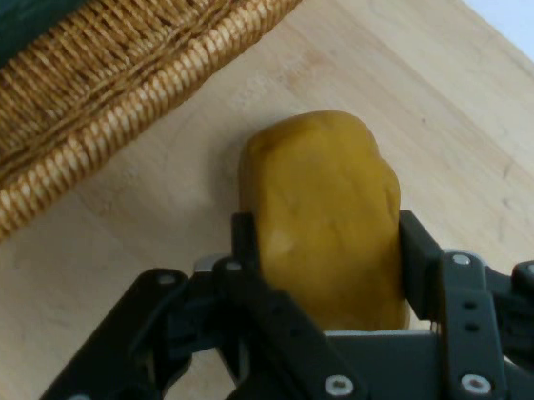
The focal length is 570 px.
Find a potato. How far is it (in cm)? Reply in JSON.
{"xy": [325, 206], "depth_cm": 17.8}
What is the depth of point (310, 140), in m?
0.190
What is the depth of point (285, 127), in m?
0.199
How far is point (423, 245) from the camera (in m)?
0.161
